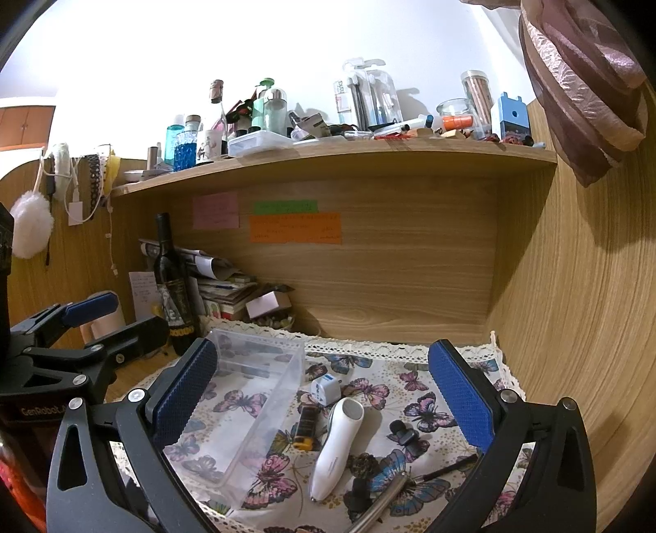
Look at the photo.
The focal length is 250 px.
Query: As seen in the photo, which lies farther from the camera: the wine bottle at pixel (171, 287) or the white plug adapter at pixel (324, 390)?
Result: The wine bottle is more distant.
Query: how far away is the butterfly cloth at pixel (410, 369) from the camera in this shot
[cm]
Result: I'd say 40.0 cm.
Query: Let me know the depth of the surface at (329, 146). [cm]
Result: Roughly 25.8 cm from the viewpoint.
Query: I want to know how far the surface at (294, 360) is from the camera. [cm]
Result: Roughly 34.1 cm from the viewpoint.
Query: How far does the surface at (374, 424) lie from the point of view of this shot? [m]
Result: The surface at (374, 424) sits about 0.291 m away.
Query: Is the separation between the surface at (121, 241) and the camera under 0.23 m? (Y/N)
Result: N
